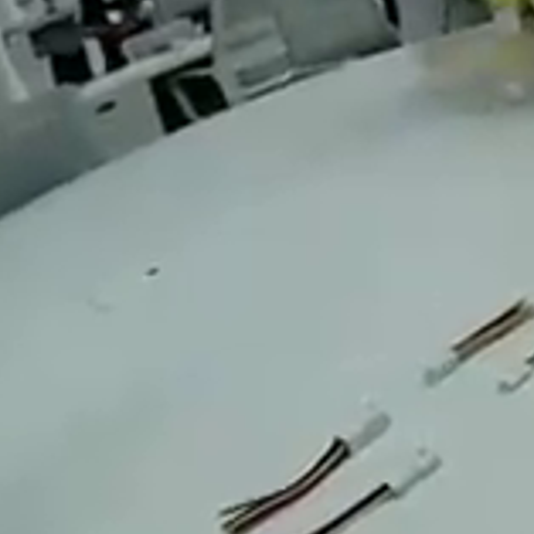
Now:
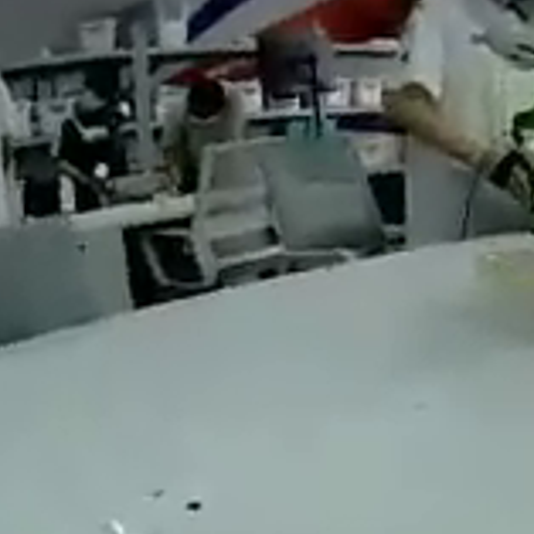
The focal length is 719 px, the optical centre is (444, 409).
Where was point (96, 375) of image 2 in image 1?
[104, 204]
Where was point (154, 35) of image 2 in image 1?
out of view
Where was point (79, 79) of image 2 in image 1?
out of view
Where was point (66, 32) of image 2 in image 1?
out of view
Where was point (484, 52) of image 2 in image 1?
out of view
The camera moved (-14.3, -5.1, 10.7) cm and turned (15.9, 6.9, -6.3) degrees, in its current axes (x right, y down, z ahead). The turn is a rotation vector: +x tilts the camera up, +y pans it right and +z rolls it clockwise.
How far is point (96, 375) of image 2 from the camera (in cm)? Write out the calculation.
In image 1: (104, 204)
Lens distortion: too large to triangulate
Depth ≈ 71.1 cm
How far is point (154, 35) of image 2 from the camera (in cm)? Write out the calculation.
In image 1: out of view, so can't triangulate
Depth ≈ 474.9 cm
